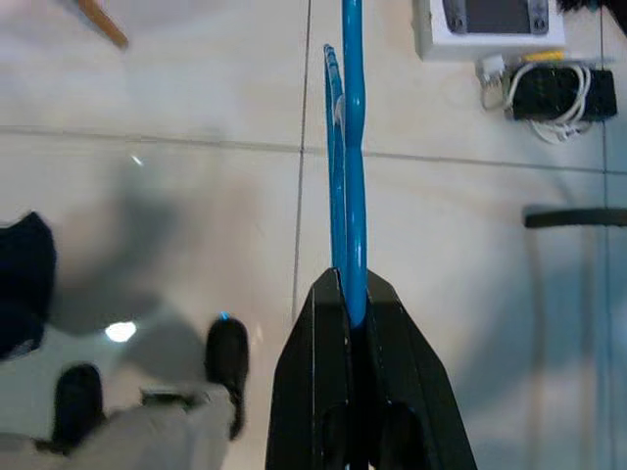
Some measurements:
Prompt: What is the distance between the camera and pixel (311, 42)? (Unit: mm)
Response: 683 mm

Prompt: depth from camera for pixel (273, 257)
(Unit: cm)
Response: 66.4 cm

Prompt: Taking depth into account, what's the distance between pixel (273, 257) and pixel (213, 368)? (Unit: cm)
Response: 20.3 cm

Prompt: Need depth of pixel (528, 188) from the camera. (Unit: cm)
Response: 70.3 cm

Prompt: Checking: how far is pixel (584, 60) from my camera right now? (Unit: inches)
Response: 27.5 in

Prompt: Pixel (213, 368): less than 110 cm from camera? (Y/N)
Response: Y

